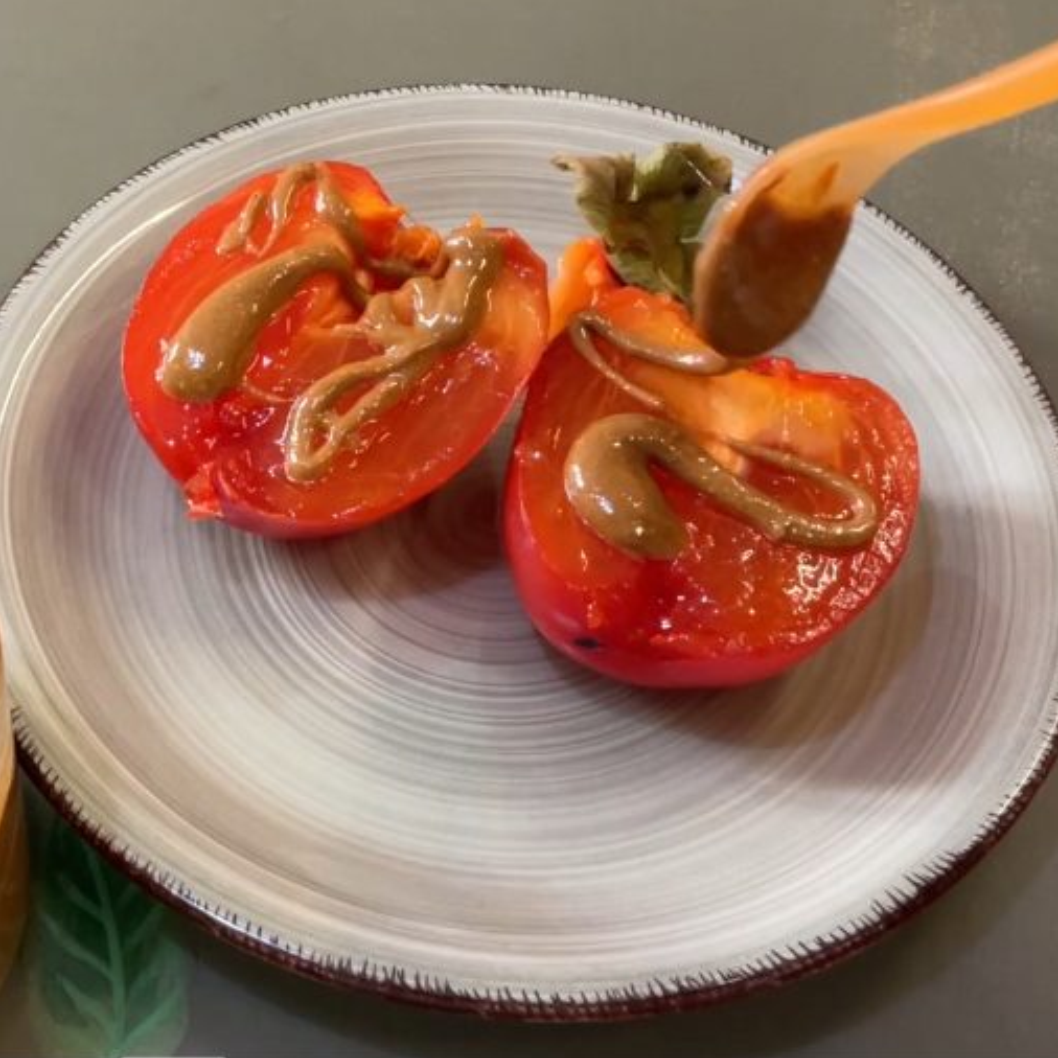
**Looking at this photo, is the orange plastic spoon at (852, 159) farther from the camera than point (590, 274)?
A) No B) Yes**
A) No

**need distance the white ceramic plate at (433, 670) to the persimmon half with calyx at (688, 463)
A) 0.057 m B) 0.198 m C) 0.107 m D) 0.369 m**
A) 0.057 m

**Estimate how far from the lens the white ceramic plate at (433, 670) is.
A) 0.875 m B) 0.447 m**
B) 0.447 m

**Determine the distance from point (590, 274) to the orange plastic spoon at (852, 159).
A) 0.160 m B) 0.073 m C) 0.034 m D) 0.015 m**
B) 0.073 m

